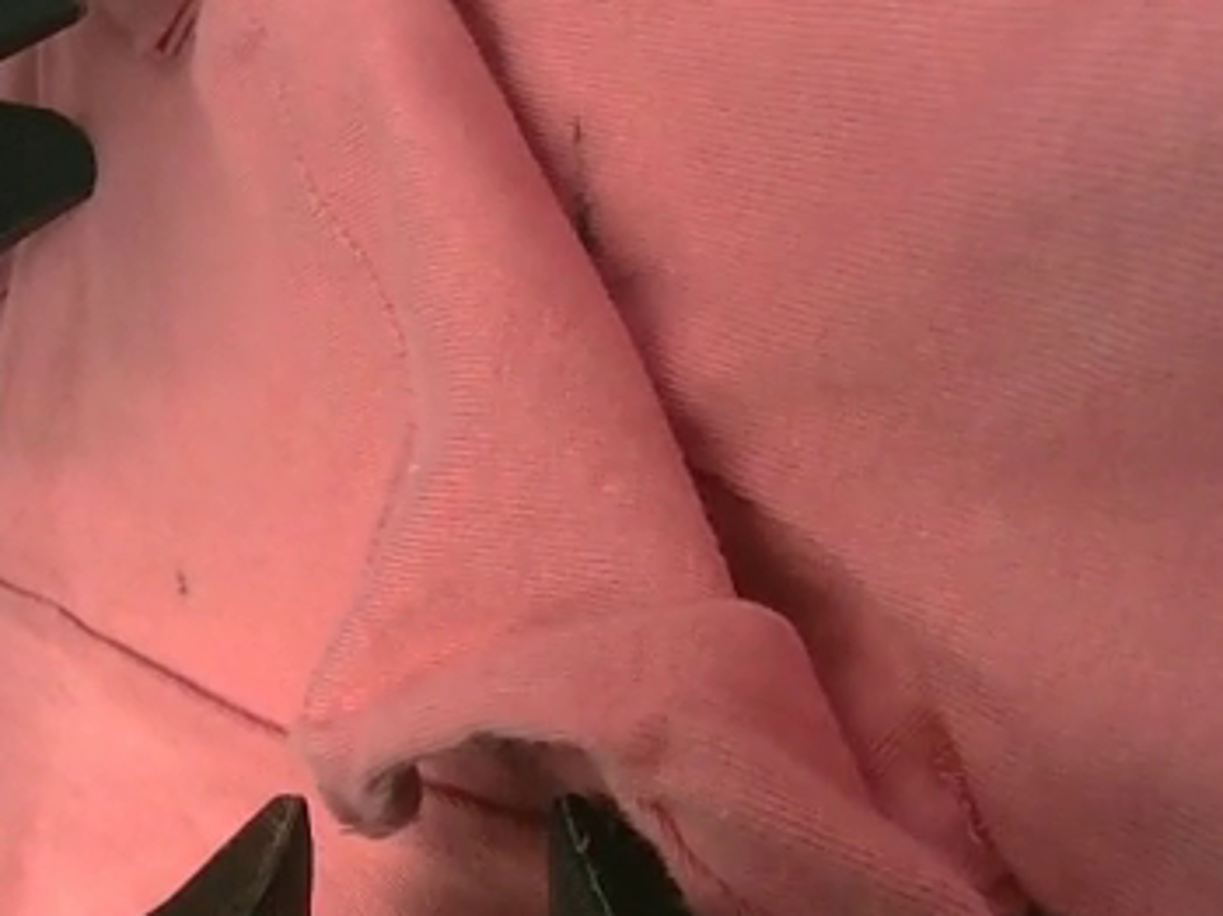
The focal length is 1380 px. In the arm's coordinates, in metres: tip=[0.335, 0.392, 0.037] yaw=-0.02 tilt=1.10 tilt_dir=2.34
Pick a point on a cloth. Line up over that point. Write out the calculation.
Cloth: at (836, 333)
Going straight down, the gripper lands at: (425, 831)
Error right in the picture ≈ 0.043 m
Error up in the picture ≈ 0.052 m
Picture right, in the arm's axes = (cos(yaw), sin(yaw)) = (cos(-0.02), sin(-0.02)) = (1.000, -0.020)
Picture up, in the arm's axes = (-sin(yaw), cos(yaw)) = (0.020, 1.000)
Move = error right × picture right + error up × picture up = 0.043 × (1.000, -0.020) + 0.052 × (0.020, 1.000) = (0.044, 0.051) m
Target = tip + move = (0.335, 0.392) + (0.044, 0.051) = (0.379, 0.443) m
Distance to move = √(0.044² + 0.051²) = 0.067 m
Lined up already (within 0.02 m)? 0.067 ≥ 0.02, so no
